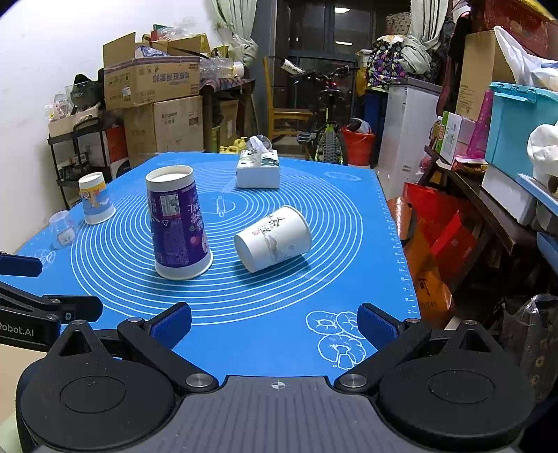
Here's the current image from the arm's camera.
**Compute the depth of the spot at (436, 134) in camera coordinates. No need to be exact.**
About 40 inches

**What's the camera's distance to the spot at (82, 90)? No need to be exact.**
About 34 inches

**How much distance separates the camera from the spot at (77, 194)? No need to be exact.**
About 47 inches

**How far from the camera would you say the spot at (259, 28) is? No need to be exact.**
About 73 inches

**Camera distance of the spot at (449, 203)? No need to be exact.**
About 37 inches

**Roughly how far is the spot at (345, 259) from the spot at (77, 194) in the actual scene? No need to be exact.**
About 61 inches

